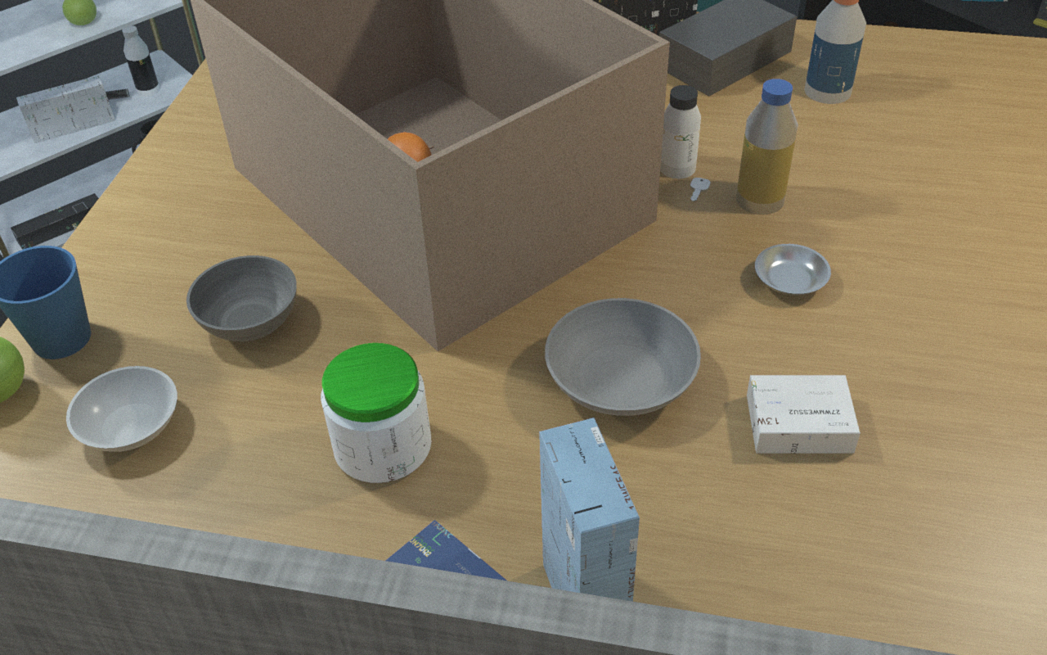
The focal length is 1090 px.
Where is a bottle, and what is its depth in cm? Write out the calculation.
Position in the image: (680, 133)
Endpoints: (677, 178), (684, 85)
Size in the image = √((684 - 677)² + (178 - 85)²) = 93 px
Real size ≈ 10.7 cm
Distance = focal length · real size / size in the image = 1090 · 10.7 / 93 = 125.4 cm
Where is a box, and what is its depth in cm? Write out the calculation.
Position in the image: (802, 414)
Endpoints: (750, 415), (855, 414)
Size in the image = √((855 - 750)² + (415 - 414)²) = 105 px
Real size ≈ 9.2 cm
Distance = focal length · real size / size in the image = 1090 · 9.2 / 105 = 95.5 cm
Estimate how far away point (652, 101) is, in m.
1.080
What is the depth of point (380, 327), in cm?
109.6
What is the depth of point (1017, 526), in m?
0.908
